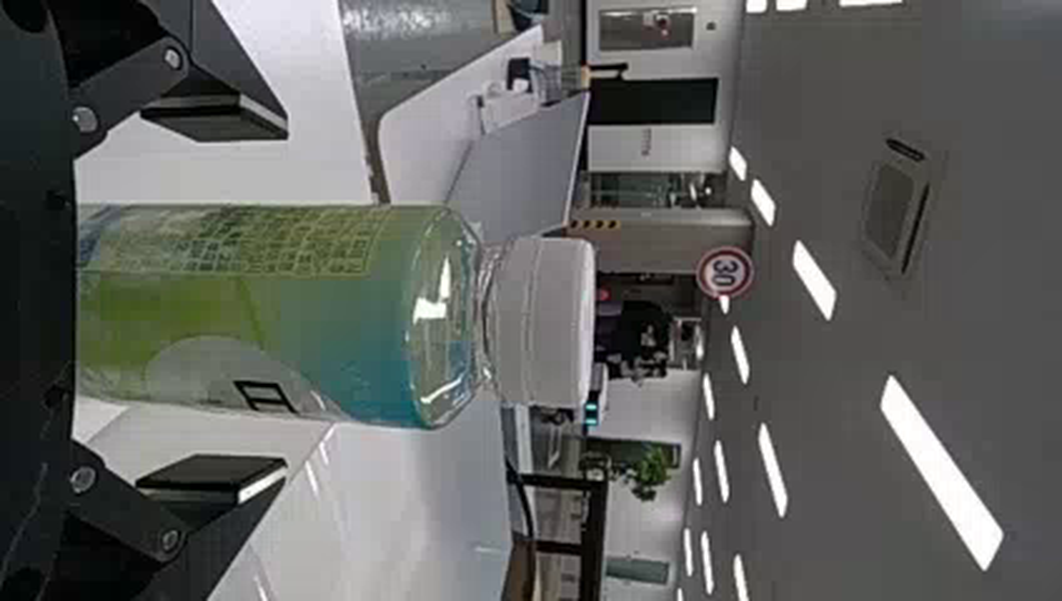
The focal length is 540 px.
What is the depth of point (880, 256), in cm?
381.3
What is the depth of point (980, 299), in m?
2.790
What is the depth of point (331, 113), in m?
0.350
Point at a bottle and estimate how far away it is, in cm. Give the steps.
Location: (299, 311)
Endpoints: (333, 418), (336, 208)
Size in the image = √((336 - 333)² + (418 - 208)²) = 210 px
Physical size ≈ 4.9 cm
Distance = focal length · physical size / size in the image = 540 · 4.9 / 210 = 12.6 cm
